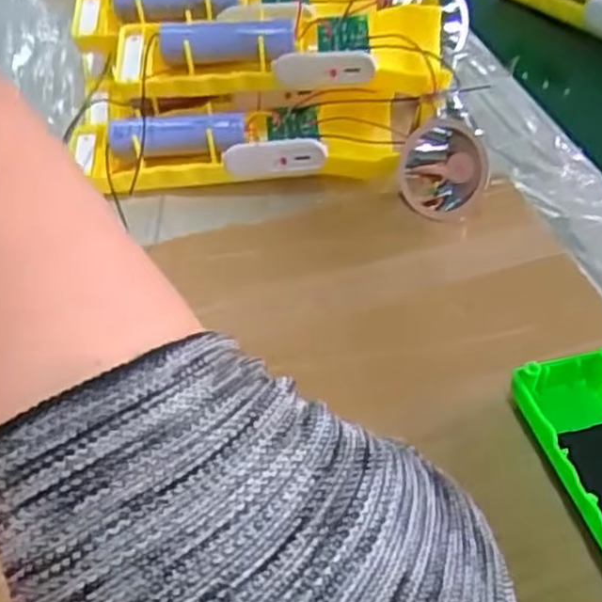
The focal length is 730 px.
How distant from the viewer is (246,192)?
37.5 centimetres

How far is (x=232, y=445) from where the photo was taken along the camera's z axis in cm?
13.3

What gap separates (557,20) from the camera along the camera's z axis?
1.606 feet

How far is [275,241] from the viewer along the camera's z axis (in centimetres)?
34.3

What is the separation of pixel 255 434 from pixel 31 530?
0.139ft

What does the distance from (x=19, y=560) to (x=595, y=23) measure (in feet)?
1.52

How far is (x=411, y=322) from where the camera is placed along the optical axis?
30.8 centimetres

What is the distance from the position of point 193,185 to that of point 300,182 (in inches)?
2.09

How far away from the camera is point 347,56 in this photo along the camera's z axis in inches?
13.89

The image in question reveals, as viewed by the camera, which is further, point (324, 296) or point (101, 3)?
point (101, 3)

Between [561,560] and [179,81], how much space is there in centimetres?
27.4

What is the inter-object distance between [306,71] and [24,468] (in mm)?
278

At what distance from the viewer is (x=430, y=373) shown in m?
0.29

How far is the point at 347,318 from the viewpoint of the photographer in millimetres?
311

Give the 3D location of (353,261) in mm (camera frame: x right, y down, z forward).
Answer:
(24, -18, 335)

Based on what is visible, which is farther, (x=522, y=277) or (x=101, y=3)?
(x=101, y=3)

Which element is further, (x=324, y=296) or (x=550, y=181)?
(x=550, y=181)

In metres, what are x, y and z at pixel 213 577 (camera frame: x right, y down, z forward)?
(-0.014, 0.045, 0.116)

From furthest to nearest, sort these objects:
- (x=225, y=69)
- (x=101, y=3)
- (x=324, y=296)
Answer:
(x=101, y=3) → (x=225, y=69) → (x=324, y=296)

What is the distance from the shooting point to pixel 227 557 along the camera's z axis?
0.12 metres

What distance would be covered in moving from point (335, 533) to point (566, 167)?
305 mm

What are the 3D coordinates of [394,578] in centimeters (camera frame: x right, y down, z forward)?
(1.6, 4.8, 12.2)

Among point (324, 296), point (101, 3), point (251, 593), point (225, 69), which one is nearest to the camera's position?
point (251, 593)
